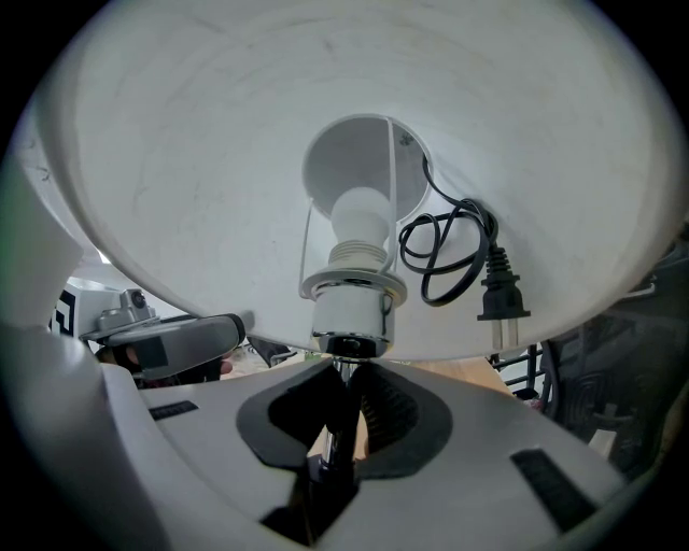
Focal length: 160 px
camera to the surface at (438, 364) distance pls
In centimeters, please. I'd estimate 62.6 centimeters.
